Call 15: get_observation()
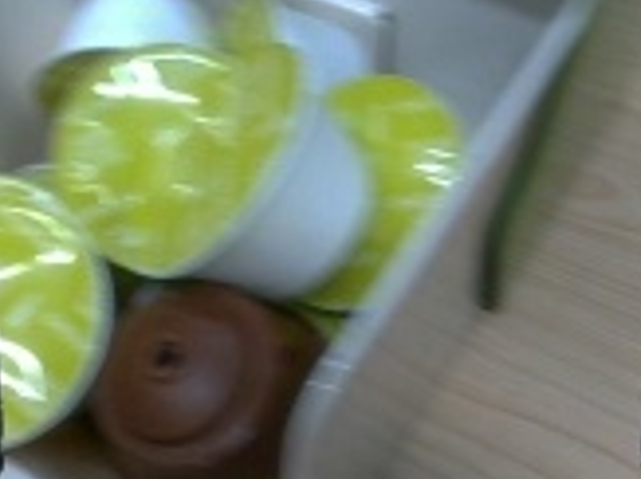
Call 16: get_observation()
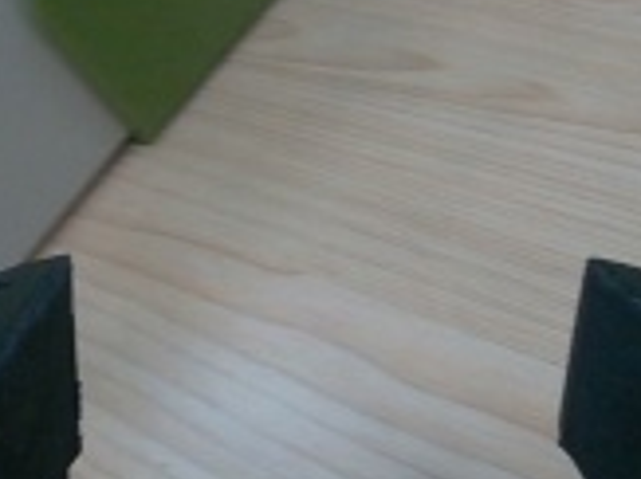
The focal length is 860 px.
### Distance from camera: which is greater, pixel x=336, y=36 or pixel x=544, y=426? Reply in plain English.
Pixel x=336, y=36 is further away.

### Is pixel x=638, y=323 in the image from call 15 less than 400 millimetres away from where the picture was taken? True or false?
True.

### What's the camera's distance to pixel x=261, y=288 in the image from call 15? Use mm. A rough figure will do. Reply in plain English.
Roughly 165 millimetres.

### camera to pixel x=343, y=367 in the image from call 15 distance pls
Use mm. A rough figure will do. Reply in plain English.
It's 120 millimetres away.

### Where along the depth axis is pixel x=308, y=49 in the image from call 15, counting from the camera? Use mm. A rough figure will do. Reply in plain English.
I'd estimate 209 millimetres.

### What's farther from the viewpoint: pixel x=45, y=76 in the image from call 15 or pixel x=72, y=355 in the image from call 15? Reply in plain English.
Pixel x=45, y=76 in the image from call 15 is further.

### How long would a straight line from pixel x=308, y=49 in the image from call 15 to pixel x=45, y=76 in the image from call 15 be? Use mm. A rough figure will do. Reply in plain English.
70 millimetres or so.

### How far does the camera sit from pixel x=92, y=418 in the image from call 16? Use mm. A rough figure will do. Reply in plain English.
194 millimetres or so.

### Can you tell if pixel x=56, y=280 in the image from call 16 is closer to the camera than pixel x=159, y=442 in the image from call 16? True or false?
True.

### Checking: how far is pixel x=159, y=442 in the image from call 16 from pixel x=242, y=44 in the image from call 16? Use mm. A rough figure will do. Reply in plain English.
Roughly 147 millimetres in a straight line.

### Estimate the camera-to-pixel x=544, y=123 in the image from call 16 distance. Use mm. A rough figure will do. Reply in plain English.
257 millimetres from the camera.

